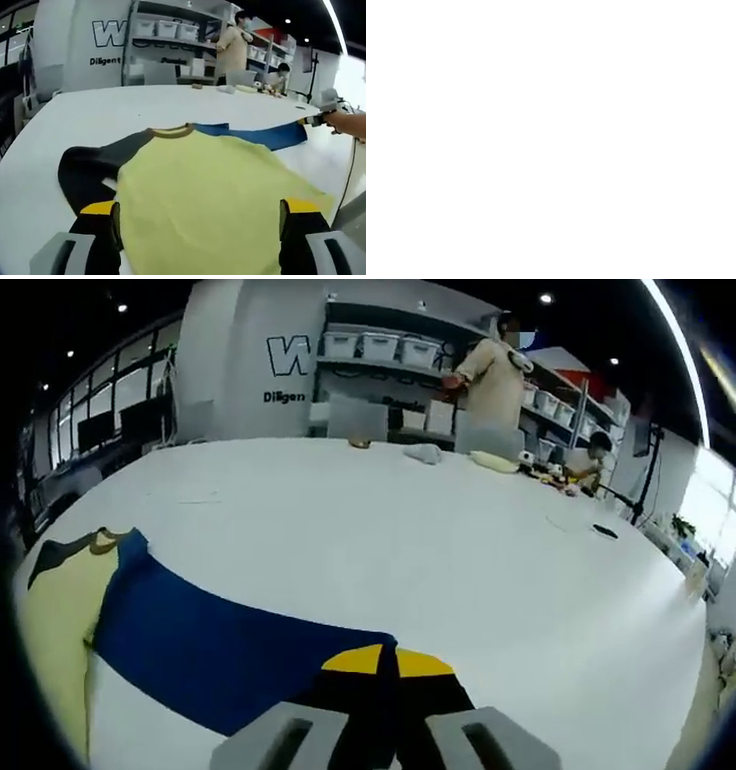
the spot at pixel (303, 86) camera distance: 4060 mm
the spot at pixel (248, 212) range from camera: 210 mm
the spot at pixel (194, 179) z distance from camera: 276 mm
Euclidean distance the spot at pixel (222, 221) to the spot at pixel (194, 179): 96 mm
